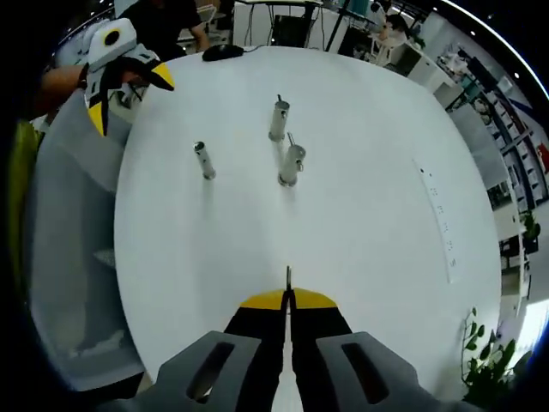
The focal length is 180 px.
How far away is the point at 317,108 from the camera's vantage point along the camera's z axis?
306 millimetres

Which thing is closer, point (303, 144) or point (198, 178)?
point (198, 178)

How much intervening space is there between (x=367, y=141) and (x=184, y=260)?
356 millimetres

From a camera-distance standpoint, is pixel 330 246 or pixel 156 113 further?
pixel 156 113

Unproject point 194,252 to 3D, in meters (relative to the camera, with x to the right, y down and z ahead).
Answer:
(-0.108, 0.052, 0.196)

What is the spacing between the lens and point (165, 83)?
0.465ft

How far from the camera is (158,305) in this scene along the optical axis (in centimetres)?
16.4

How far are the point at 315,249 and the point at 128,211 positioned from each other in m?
0.271

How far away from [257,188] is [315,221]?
8.6 centimetres

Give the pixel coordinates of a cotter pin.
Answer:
[287,277]

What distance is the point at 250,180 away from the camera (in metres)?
0.237

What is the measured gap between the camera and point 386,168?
11.36 inches

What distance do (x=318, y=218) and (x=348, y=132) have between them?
0.594ft

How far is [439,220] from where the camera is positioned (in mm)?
281

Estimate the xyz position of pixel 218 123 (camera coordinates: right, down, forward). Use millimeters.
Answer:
(-107, -141, 259)

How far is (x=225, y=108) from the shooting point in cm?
27.2

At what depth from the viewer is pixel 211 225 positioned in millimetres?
210

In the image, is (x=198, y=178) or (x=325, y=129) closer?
(x=198, y=178)
